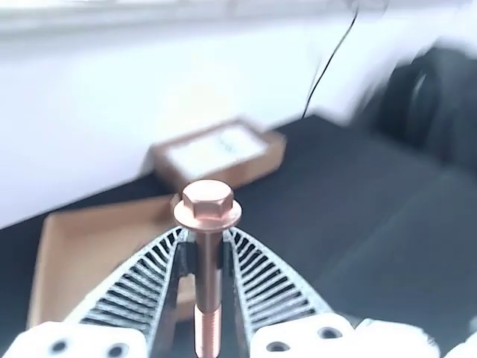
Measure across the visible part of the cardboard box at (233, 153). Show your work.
True size ≈ 23.5 cm
Edges: (160, 177), (284, 138)
Size in the image = √((284 - 160)² + (177 - 138)²) = 130 px
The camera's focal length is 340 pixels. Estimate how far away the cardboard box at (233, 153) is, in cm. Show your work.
Depth = focal length · true size / size in the image = 340 · 23.5 / 130 = 61.5 cm
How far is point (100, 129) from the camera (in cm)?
46.7
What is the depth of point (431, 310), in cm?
42.7
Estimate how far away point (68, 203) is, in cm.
49.0
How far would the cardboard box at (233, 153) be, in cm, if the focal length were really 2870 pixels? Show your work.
Depth = focal length · true size / size in the image = 2870 · 23.5 / 130 = 518.8 cm
